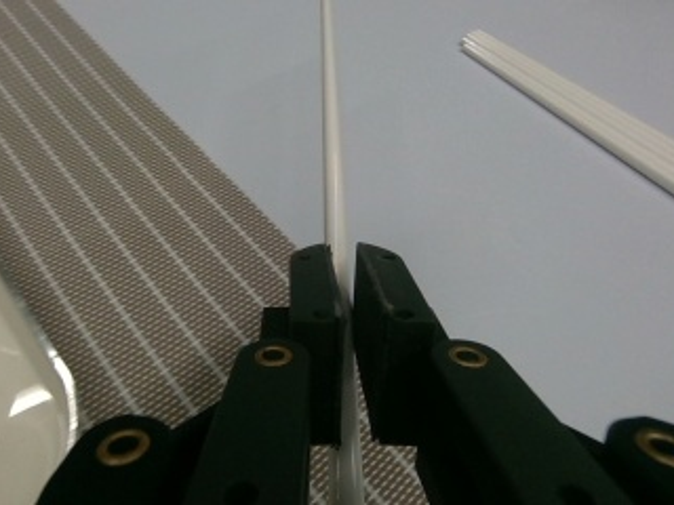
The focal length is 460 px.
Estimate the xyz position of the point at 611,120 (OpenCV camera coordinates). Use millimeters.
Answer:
(138, -67, 241)

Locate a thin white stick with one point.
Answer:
(331, 158)

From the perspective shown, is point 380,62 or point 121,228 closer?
point 121,228

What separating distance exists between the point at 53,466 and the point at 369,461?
86 millimetres

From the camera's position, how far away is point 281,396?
0.06 metres

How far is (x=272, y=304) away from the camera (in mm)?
158

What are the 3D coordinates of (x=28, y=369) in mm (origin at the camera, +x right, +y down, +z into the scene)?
(-93, 35, 129)

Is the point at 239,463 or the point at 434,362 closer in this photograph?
the point at 239,463

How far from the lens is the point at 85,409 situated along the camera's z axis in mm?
128

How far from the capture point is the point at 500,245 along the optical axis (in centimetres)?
18.8

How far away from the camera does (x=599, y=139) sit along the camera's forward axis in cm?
23.3

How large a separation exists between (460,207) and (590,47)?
0.17m

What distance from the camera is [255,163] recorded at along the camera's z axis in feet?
0.64

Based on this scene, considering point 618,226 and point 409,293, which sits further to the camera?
point 618,226

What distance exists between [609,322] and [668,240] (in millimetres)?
58

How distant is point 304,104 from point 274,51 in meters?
0.04

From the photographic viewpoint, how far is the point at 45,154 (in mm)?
178

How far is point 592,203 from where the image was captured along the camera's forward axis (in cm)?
21.0

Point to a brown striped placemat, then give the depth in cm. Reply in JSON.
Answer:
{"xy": [116, 221], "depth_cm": 16.6}
